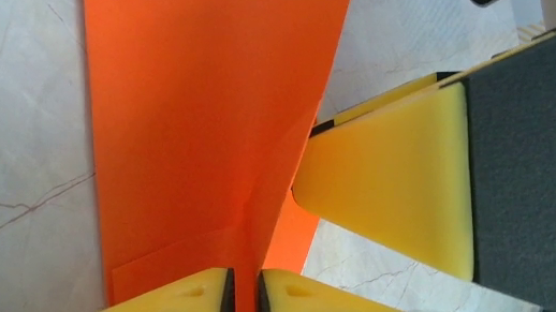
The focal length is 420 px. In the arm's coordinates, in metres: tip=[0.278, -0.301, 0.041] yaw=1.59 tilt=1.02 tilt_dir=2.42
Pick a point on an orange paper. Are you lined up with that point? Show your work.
Orange paper: at (216, 17)
Where the gripper would land if it went straight down: (176, 282)
Offset right in the image ≈ 0.007 m
Offset up in the image ≈ 0.075 m
Image right, in the arm's axes = (cos(yaw), sin(yaw)) = (cos(1.59), sin(1.59)) = (-0.019, 1.000)
Image up, in the arm's axes = (-sin(yaw), cos(yaw)) = (-1.000, -0.019)
Move = offset right * image right + offset up * image up = 0.007 * (-0.019, 1.000) + 0.075 * (-1.000, -0.019) = (-0.075, 0.006) m
Goal = tip + move = (0.278, -0.301) + (-0.075, 0.006) = (0.203, -0.295) m
Distance to move = sqrt((-0.075)^2 + 0.006^2) = 0.075 m
Lined up (within 0.02 m)? 0.075 >= 0.02, so no
